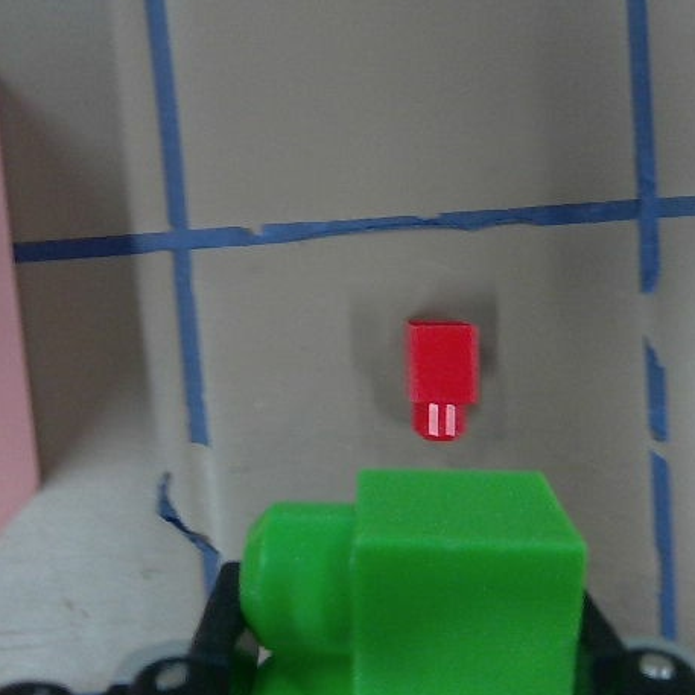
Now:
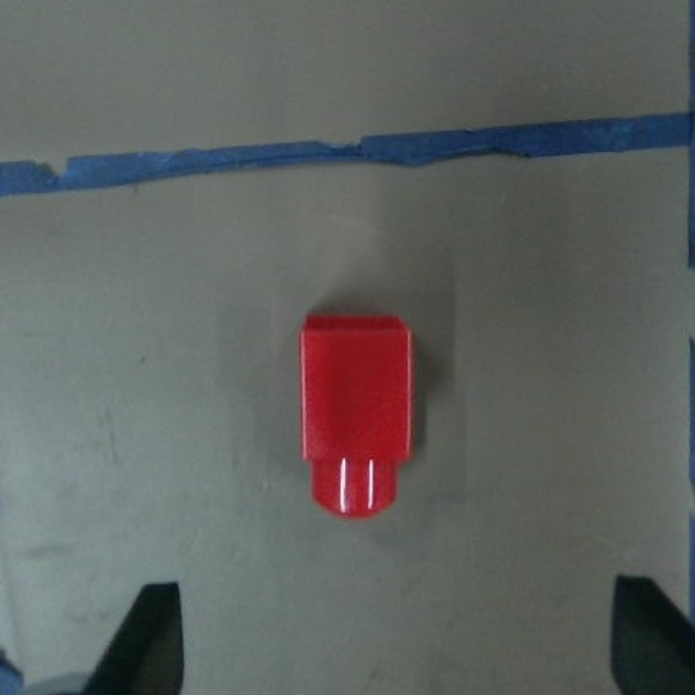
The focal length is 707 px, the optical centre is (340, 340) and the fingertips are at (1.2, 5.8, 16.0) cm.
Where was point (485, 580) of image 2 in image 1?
[520, 490]
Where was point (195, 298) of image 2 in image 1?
[337, 310]
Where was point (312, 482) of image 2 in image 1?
[412, 418]
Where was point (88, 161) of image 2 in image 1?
[275, 227]
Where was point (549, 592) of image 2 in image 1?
[561, 499]
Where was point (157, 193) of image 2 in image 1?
[315, 246]
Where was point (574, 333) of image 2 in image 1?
[571, 333]
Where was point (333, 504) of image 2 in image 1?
[425, 432]
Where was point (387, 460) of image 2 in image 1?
[459, 405]
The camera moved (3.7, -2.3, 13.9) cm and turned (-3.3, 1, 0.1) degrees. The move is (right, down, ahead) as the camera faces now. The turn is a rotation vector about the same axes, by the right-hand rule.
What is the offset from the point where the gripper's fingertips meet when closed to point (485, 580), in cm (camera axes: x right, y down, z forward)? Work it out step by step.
Same point in image 1: (520, 490)
Lens distortion: small
Without the rotation = (520, 490) rotated by (3.3, -1, -0.1) degrees = (505, 447)
Parallax in y = 447 - 580 = -133 px
Pixels from centre = 447 - 340 = 107 px
Depth = (focal length * move down - pixels from centre * move ahead) / parallax = (707 * (-2.3) - 107 * 13.9) / (-133) = (-1626.1 - 1487.3) / (-133) = -3113.4 / (-133) = 23.4 cm
Right of the camera = (x - centre x) * depth / focal length = (485 - 340) * 23.4 / 707 = 4.8 cm
Down from the camera = (y - centre y) * depth / focal length = (580 - 340) * 23.4 / 707 = 7.9 cm
From the fingertips = (right, down, depth) - fingertips = (4.8, 7.9, 23.4) - (1.2, 5.8, 16.0) = (3.6, 2.1, 7.4) cm
Between the fingers? no
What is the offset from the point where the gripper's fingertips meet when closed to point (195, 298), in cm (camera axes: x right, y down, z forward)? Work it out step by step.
Same point in image 1: (337, 310)
Lens distortion: small
Without the rotation = (337, 310) rotated by (3.3, -1, -0.1) degrees = (325, 269)
Parallax in x = 325 - 195 = 130 px
Pixels from centre = 325 - 340 = -15 px
Depth = (focal length * move right - pixels from centre * move ahead) / parallax = (707 * 3.7 - (-15) * 13.9) / 130 = (2615.9 - (-208.5)) / 130 = 2824.4 / 130 = 21.7 cm
Right of the camera = (x - centre x) * depth / focal length = (195 - 340) * 21.7 / 707 = -4.5 cm
Down from the camera = (y - centre y) * depth / focal length = (298 - 340) * 21.7 / 707 = -1.3 cm
From the fingertips = (right, down, depth) - fingertips = (-4.5, -1.3, 21.7) - (1.2, 5.8, 16.0) = (-5.7, -7.1, 5.7) cm
Between the fingers? no
